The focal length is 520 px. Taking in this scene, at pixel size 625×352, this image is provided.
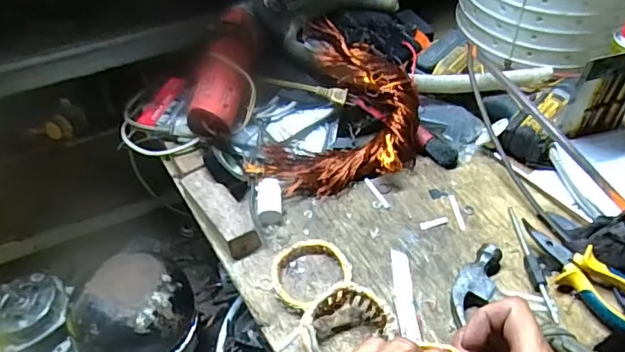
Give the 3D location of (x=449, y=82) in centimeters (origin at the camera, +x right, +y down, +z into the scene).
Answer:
(19.0, -13.0, 71.3)

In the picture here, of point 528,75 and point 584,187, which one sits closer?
point 584,187

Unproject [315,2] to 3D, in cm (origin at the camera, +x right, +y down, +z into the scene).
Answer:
(0.6, -28.2, 84.6)

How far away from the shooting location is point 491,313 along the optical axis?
0.341 metres

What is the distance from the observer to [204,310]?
0.942 metres

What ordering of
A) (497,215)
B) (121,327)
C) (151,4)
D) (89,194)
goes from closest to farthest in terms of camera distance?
(497,215), (121,327), (151,4), (89,194)

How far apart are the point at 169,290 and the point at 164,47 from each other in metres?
0.380

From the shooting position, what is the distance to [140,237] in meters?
1.035

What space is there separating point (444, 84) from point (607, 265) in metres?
0.309

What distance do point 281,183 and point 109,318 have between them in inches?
11.65

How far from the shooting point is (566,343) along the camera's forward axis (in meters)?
0.506

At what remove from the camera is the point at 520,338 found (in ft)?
1.058

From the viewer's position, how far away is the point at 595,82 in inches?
23.74

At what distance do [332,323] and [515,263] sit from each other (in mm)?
224

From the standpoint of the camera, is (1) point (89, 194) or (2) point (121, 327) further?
(1) point (89, 194)

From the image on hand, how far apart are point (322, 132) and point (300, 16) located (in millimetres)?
233

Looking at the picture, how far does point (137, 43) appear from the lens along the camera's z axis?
0.827 metres

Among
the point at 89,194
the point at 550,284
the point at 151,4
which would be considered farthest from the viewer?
the point at 89,194

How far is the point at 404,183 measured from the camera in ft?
2.239

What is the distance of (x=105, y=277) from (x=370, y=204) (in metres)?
0.394

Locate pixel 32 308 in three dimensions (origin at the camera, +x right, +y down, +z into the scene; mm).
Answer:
(-444, 211, 845)

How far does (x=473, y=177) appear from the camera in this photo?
679 mm
